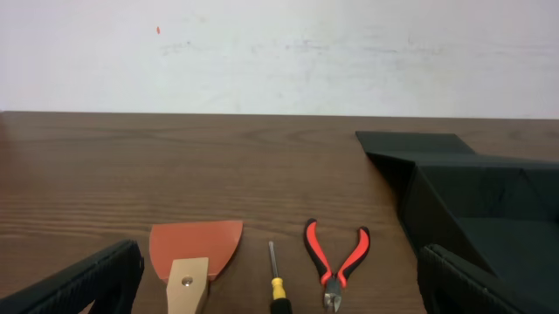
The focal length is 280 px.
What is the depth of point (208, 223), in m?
0.322
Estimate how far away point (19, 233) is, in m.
0.317
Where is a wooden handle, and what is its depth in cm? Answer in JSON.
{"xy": [187, 283], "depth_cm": 25.5}
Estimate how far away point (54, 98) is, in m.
0.633
